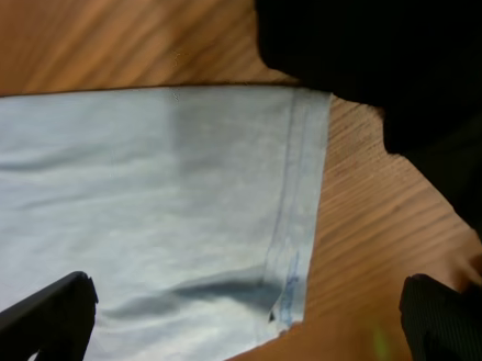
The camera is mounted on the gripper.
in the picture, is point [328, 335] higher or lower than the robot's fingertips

Lower.

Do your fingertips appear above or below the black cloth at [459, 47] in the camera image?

Below.

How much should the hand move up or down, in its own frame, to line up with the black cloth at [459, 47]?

0.055 meters up.

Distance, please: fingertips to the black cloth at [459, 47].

0.117 meters.

